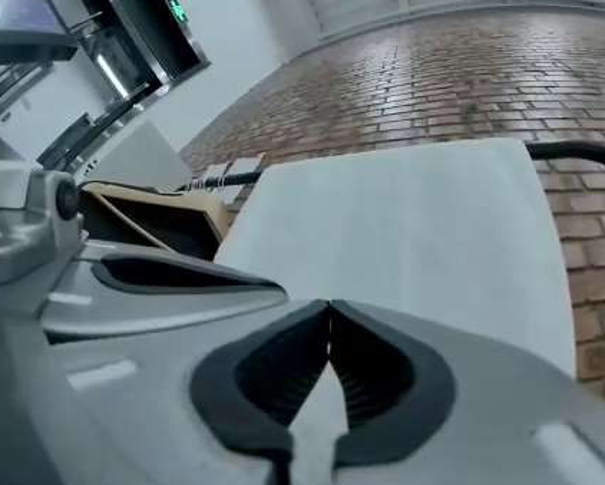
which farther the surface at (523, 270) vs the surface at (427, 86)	The surface at (427, 86)
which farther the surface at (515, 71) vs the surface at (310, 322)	The surface at (515, 71)
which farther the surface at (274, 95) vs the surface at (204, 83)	The surface at (204, 83)
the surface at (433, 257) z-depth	171mm
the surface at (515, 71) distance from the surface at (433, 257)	1128mm
